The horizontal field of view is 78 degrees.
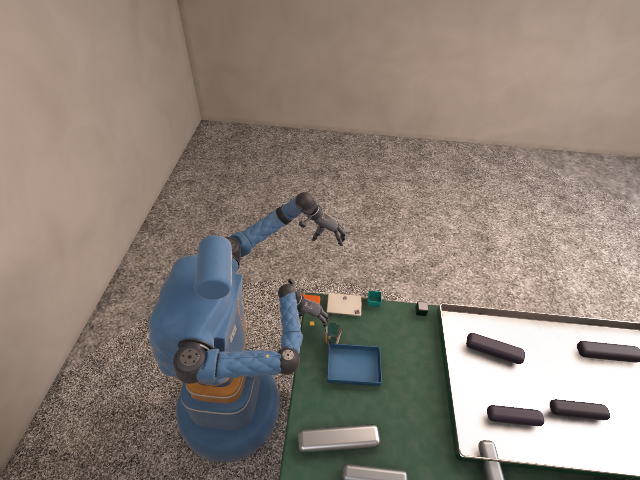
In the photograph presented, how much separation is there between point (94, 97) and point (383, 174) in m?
2.517

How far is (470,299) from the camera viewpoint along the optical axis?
2.954 meters

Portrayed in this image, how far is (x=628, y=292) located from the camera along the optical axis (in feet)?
10.023

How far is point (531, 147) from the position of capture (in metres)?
4.356

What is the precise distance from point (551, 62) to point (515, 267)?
79.94 inches

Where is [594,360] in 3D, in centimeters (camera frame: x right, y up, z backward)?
(119.0, -52.3, -171.8)

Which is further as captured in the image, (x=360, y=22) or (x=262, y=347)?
(x=360, y=22)

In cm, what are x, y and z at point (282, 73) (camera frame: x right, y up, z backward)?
(-37.9, 168.4, -400.7)

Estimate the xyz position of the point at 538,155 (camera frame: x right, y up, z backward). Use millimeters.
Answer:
(2353, 910, -4266)

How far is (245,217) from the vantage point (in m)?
3.451

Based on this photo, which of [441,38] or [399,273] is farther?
[441,38]

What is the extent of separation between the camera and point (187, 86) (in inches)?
158.13

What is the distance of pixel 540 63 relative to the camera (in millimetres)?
3708

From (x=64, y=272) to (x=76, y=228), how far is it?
28.3cm

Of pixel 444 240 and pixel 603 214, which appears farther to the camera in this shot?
pixel 603 214

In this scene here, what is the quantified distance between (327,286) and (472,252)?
1.263 m

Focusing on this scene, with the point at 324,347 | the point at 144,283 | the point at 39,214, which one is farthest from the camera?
the point at 144,283

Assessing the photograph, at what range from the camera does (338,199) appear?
3658 millimetres

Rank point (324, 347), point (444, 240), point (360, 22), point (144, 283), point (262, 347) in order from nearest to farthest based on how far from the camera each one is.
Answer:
point (324, 347), point (262, 347), point (144, 283), point (444, 240), point (360, 22)

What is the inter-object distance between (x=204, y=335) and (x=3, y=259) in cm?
134.9

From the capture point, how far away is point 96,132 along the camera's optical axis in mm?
2610

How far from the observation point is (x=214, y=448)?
80.18 inches

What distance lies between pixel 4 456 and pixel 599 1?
5.224m
